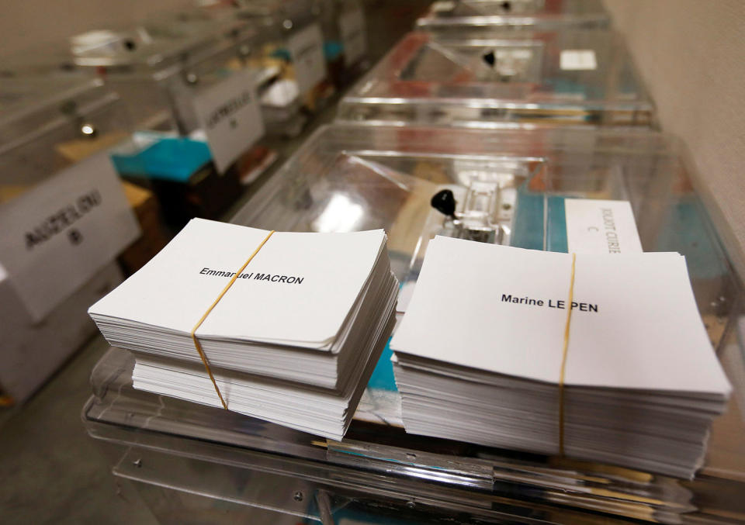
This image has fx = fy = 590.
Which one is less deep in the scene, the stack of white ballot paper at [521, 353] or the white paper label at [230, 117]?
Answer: Going with the stack of white ballot paper.
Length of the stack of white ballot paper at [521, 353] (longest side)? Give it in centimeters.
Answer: Roughly 15.4 centimeters at its longest.
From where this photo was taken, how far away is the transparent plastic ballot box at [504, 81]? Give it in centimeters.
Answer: 63.4 centimeters, roughly.
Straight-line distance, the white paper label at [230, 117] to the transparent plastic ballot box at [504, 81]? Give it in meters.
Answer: roughly 0.429 meters
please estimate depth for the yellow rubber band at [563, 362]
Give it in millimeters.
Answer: 257 millimeters.
